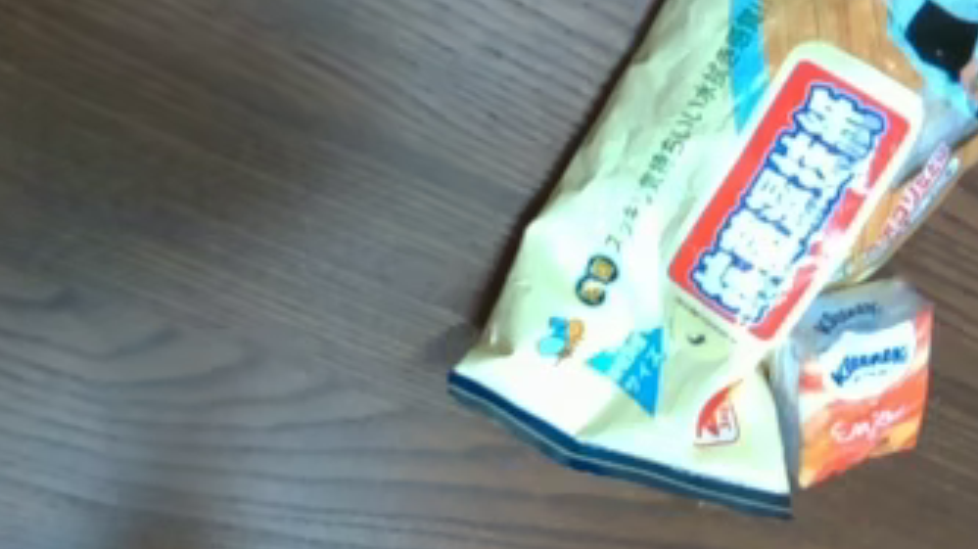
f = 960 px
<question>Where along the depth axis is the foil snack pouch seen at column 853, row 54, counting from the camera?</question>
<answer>32.2 cm.</answer>
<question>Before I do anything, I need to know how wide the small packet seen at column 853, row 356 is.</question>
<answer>5.2 cm.</answer>
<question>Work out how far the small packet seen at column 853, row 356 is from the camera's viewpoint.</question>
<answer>34.3 cm.</answer>
